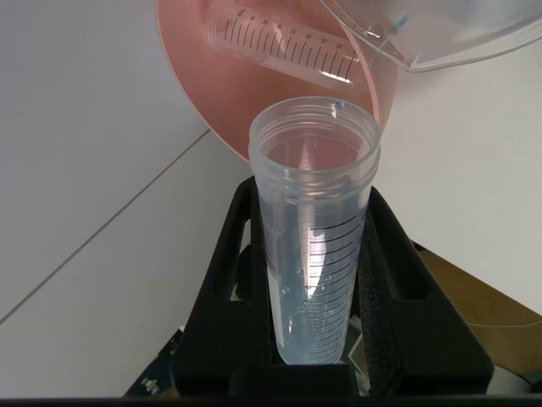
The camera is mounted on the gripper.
**Estimate the distance from the camera to the bowl at column 213, row 85.**
26.4 centimeters.

**What is the depth value of the surface at column 162, row 277?**
53.9 centimeters.

**Camera-wise, the surface at column 40, row 356 or the surface at column 541, row 27, which is closer?**
The surface at column 541, row 27.

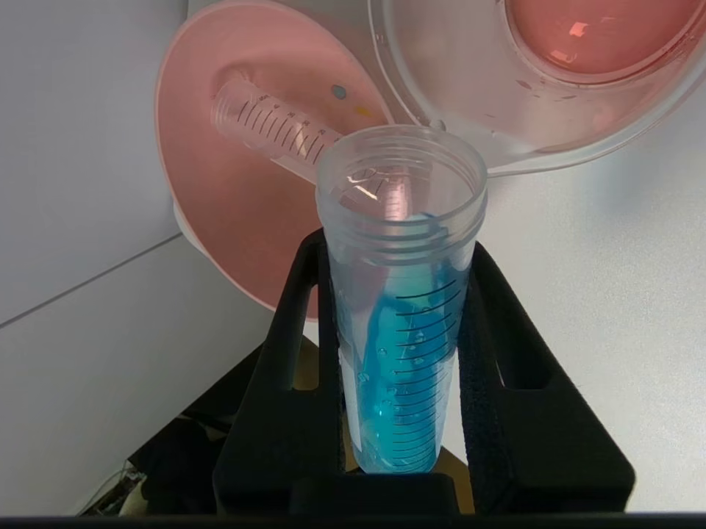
**Estimate the distance from the camera to the pink bowl at column 218, row 192.**
27.5 centimeters.

**What is the depth value of the surface at column 657, row 431?**
25.4 centimeters.

**Camera-wise, the surface at column 63, row 342 or the surface at column 137, row 51, which is closer?**
The surface at column 137, row 51.

